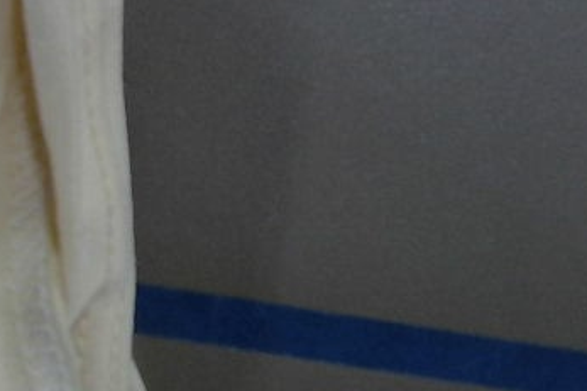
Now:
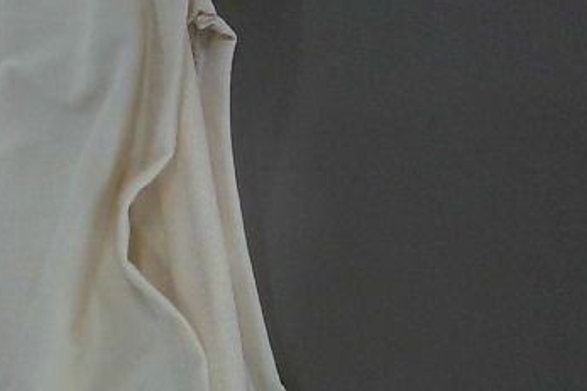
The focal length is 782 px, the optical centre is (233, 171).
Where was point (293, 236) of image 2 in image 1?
out of view
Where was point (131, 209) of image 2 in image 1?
out of view
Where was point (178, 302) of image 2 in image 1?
out of view
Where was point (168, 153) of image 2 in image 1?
out of view
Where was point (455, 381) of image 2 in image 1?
out of view
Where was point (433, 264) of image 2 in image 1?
out of view
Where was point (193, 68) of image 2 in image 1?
out of view
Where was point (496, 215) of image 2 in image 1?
out of view
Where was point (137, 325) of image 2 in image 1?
out of view
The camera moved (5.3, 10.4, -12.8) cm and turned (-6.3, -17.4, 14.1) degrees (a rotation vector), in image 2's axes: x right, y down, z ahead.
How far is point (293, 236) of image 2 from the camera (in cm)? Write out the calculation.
Match in image 1: out of view, so can't triangulate
Depth ~ 28.2 cm
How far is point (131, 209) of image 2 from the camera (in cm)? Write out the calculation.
Match in image 1: out of view, so can't triangulate
Depth ~ 28.9 cm
